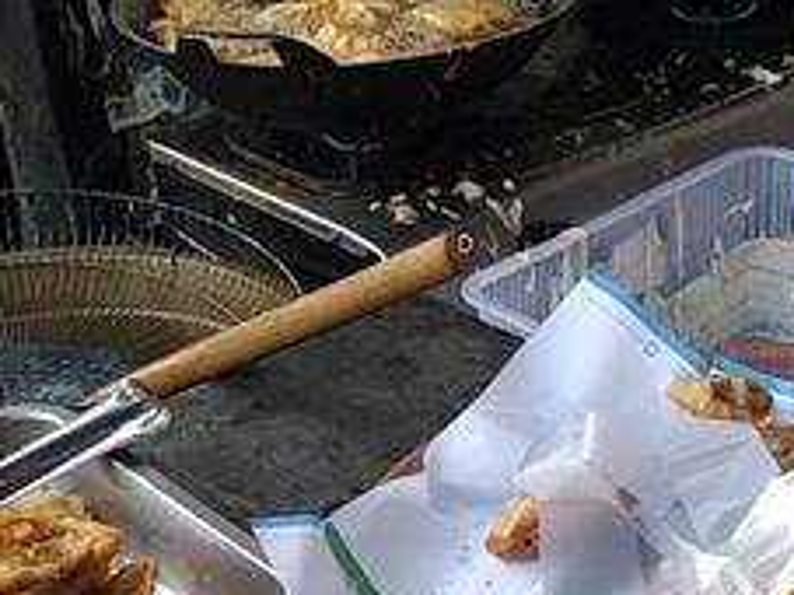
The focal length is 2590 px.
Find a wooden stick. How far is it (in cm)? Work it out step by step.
Location: (309, 316)
Edge pixels: (138, 383), (473, 246)
Size in pixels = √((473 − 138)² + (383 − 246)²) = 362 px
Physical size ≈ 19.7 cm
Depth = focal length × physical size ÷ size in pixels = 2590 × 19.7 ÷ 362 = 140.9 cm
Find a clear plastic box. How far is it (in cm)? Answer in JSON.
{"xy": [771, 257], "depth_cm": 170.3}
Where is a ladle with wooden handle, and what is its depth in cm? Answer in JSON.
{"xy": [155, 386], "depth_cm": 136.7}
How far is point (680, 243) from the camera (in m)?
1.685
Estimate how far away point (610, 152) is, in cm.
181.3
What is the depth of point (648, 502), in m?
1.319
